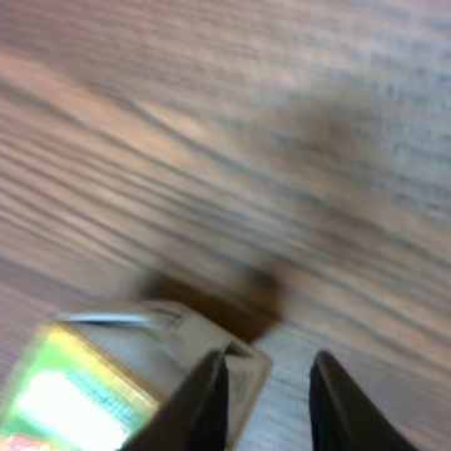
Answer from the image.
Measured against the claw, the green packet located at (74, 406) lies left.
